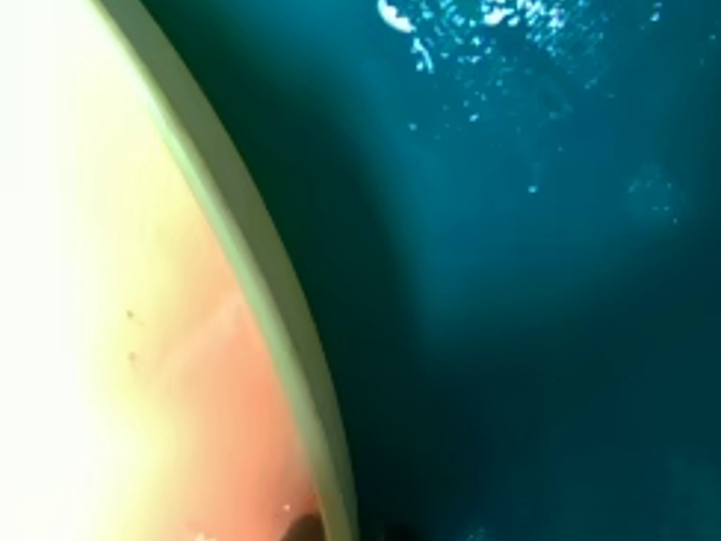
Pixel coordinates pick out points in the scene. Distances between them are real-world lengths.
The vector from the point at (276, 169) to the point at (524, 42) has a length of 26 millimeters.
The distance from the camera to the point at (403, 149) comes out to 86 millimeters.
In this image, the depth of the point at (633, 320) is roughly 85 millimeters.
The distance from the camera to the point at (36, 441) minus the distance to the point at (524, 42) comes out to 27 millimeters.
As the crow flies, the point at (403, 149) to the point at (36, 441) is 54 millimeters.
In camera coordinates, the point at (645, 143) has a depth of 80 millimeters.
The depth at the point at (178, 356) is 97 millimeters.
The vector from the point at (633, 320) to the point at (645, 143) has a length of 16 millimeters.
